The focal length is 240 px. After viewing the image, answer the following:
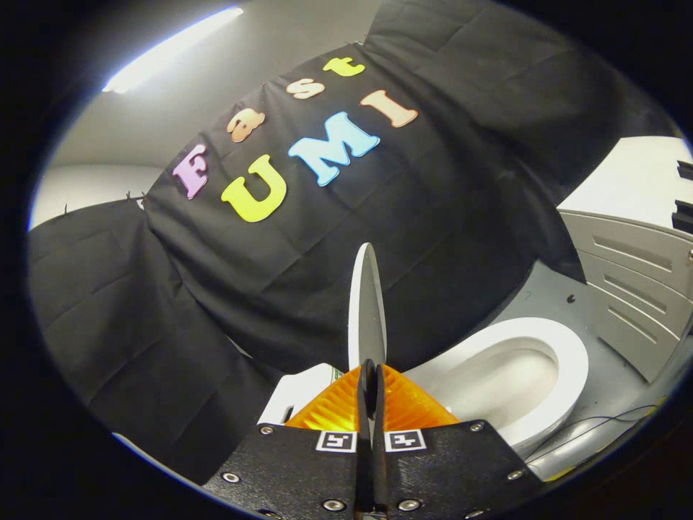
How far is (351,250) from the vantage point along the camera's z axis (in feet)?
3.39

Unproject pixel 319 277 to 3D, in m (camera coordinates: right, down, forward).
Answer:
(-0.122, 0.090, 1.054)

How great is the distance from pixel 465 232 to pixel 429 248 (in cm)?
20.6

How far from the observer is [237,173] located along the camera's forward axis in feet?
3.35

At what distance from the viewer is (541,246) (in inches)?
38.98

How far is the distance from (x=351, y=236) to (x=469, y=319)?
774 mm

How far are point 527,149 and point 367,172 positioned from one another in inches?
30.18

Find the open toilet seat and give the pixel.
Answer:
(568,361)

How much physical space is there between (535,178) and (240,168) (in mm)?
1445

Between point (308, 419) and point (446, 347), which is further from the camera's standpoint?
point (446, 347)

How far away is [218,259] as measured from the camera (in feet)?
3.51

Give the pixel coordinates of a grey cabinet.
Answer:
[637, 282]

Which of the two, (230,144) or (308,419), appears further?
(230,144)

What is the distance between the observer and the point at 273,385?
101.7 cm

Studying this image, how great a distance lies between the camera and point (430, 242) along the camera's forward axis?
40.22 inches

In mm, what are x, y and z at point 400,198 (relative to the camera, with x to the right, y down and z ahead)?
(233, -317, 999)

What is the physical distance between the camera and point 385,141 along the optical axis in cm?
96.3

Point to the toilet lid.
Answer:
(367, 307)

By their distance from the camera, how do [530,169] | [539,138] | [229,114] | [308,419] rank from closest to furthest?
[308,419] → [539,138] → [530,169] → [229,114]

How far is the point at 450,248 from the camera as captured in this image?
1024 millimetres
